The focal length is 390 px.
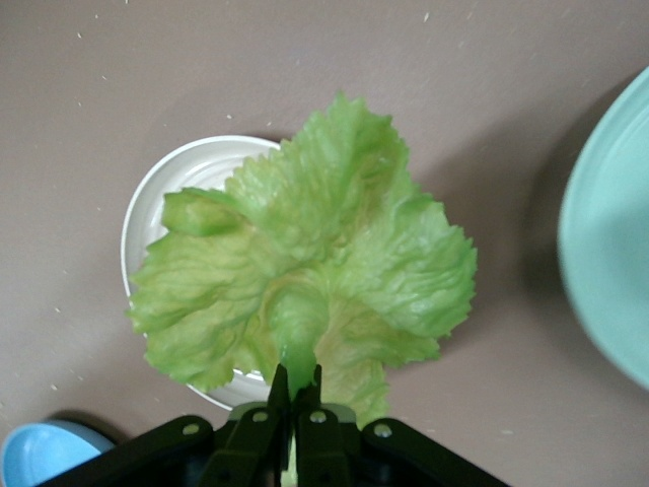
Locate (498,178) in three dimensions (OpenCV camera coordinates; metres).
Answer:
(0.096, -0.038, 0.220)

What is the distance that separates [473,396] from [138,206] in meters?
0.266

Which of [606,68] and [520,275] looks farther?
[520,275]

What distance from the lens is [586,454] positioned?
0.243 metres

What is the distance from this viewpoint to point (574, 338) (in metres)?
0.227

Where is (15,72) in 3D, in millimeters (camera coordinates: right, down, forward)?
(-255, -141, 319)

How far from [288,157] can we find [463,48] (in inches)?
5.14

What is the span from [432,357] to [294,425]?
0.074 metres

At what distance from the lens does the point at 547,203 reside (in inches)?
8.44

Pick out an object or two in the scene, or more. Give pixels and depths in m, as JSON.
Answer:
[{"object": "beige plate", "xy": [137, 223], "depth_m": 0.288}, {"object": "lettuce", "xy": [304, 263], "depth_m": 0.163}]

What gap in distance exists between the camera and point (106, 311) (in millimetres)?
354

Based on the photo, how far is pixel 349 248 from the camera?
0.160 meters

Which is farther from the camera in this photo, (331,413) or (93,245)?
(93,245)

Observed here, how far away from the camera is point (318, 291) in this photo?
0.545 ft

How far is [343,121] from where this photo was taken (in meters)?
0.148

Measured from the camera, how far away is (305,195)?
15.1cm

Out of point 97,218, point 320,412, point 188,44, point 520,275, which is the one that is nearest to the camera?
point 320,412

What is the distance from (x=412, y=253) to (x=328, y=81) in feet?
0.448
